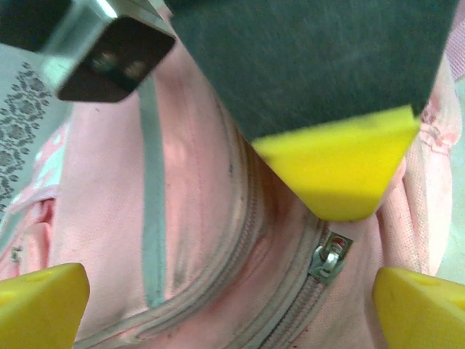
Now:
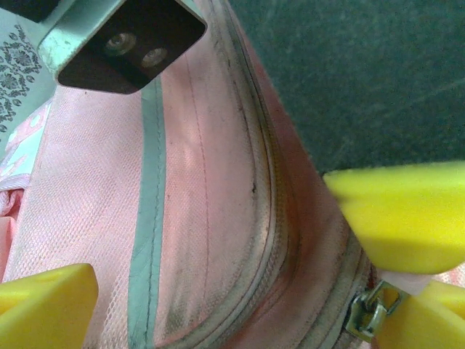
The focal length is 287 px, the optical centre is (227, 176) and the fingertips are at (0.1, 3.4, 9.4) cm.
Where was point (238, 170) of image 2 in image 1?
[220, 156]
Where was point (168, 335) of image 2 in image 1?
[174, 290]
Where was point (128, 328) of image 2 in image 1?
[144, 289]
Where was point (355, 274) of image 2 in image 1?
[317, 228]
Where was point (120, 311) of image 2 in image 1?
[140, 278]
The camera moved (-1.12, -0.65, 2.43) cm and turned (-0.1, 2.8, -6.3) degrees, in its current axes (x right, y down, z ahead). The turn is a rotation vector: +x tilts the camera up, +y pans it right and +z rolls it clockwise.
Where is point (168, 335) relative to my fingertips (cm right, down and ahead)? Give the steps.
Same point in image 1: (174, 290)
Lens distortion: small
With the camera's turn undone = (174, 290) rotated by (0.1, -2.8, 6.3) degrees = (147, 283)
Disparity in y = 283 - 335 = -52 px
Pixels from centre = 283 - 176 = 107 px
Depth = (focal length * move down - pixels from centre * move ahead) / disparity = (287 * (-0.65) - 107 * 2.43) / (-52) = (-186.55 - 260.01) / (-52) = -446.56 / (-52) = 8.6 cm
Right of the camera = (x - centre x) * depth / focal length = (168 - 227) * 8.6 / 287 = -1.8 cm
Down from the camera = (y - centre y) * depth / focal length = (335 - 176) * 8.6 / 287 = 4.8 cm
From the fingertips = (right, down, depth) - fingertips = (-1.8, 4.8, 8.6) - (0.1, 3.4, 9.4) = (-1.9, 1.4, -0.8) cm
Between the fingers? yes
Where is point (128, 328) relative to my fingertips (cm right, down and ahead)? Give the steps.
Same point in image 1: (144, 289)
Lens distortion: small
With the camera's turn undone = (144, 289) rotated by (0.1, -2.8, 6.3) degrees = (117, 280)
Disparity in y = 280 - 328 = -48 px
Pixels from centre = 280 - 176 = 104 px
Depth = (focal length * move down - pixels from centre * move ahead) / disparity = (287 * (-0.65) - 104 * 2.43) / (-48) = (-186.55 - 252.72) / (-48) = -439.27 / (-48) = 9.2 cm
Right of the camera = (x - centre x) * depth / focal length = (128 - 227) * 9.2 / 287 = -3.2 cm
Down from the camera = (y - centre y) * depth / focal length = (328 - 176) * 9.2 / 287 = 4.9 cm
From the fingertips = (right, down, depth) - fingertips = (-3.2, 4.9, 9.2) - (0.1, 3.4, 9.4) = (-3.3, 1.5, -0.2) cm
Between the fingers? maybe
